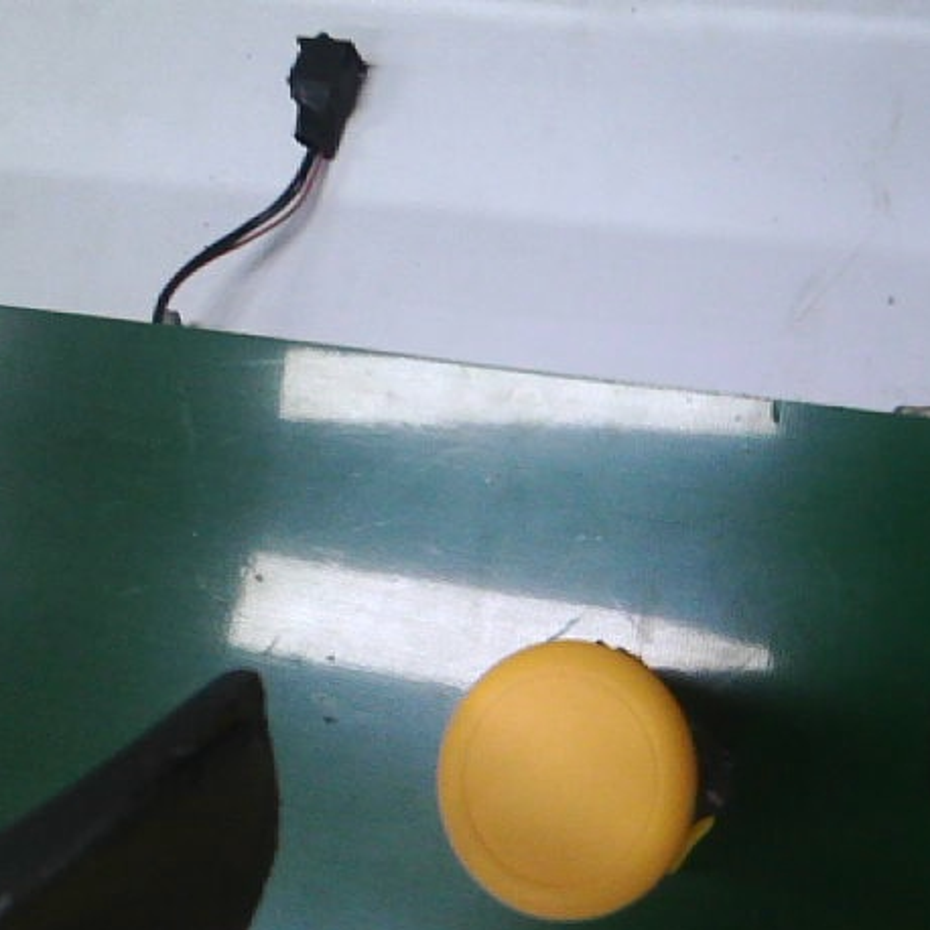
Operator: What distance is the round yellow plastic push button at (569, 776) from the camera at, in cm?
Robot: 13.7 centimeters
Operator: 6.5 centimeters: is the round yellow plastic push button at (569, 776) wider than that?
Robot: No
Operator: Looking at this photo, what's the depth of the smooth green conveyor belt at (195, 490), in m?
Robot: 0.244 meters
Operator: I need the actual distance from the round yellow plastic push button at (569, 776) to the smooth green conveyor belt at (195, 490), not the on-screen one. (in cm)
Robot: 14.6 centimeters
